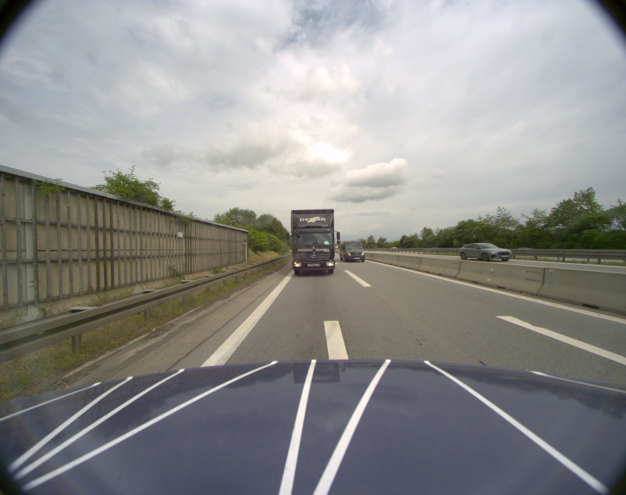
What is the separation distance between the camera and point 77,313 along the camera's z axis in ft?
15.8

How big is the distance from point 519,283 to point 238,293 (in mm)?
9463

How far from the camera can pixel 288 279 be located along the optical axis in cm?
1176

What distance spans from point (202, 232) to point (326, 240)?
651 cm

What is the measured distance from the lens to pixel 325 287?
362 inches

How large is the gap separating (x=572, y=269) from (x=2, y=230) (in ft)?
72.7

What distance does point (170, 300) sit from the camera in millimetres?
4834

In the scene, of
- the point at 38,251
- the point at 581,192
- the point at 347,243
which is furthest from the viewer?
the point at 581,192

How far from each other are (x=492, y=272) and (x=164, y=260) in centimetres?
1191

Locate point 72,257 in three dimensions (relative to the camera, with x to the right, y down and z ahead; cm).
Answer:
(-550, 18, 499)

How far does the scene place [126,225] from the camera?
6.38 metres

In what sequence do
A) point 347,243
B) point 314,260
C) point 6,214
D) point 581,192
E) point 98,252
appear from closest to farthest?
point 6,214 → point 98,252 → point 314,260 → point 347,243 → point 581,192

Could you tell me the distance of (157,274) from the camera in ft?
24.9

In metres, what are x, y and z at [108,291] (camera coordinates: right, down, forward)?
(-5.40, 1.08, 5.77)

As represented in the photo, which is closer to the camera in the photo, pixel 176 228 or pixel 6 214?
pixel 6 214

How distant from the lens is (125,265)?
6.41 meters

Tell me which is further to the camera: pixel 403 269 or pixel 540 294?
pixel 403 269

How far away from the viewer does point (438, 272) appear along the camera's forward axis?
36.6 ft

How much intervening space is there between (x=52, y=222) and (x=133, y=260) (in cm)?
219

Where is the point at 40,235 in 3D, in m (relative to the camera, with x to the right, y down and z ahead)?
(-5.48, -0.29, 4.41)

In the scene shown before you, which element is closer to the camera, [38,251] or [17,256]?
[17,256]

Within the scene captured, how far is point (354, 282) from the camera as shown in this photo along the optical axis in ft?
33.0

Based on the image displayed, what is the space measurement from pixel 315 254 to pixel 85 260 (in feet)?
27.6
